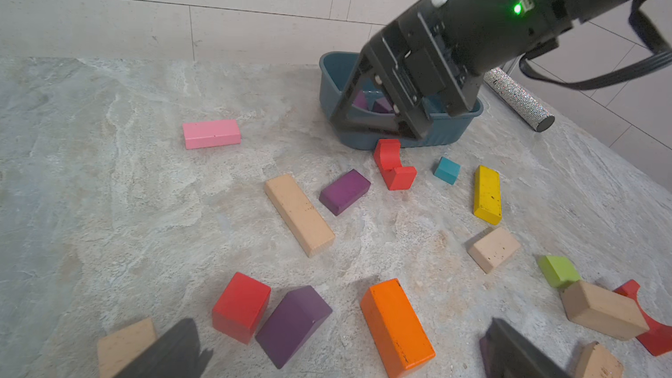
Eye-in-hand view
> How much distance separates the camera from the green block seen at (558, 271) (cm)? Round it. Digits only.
32
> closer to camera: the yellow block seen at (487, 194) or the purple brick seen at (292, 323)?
purple brick
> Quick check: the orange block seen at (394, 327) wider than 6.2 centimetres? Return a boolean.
False
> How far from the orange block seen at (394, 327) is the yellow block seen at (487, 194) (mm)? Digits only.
223
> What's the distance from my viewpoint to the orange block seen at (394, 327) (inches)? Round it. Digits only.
9
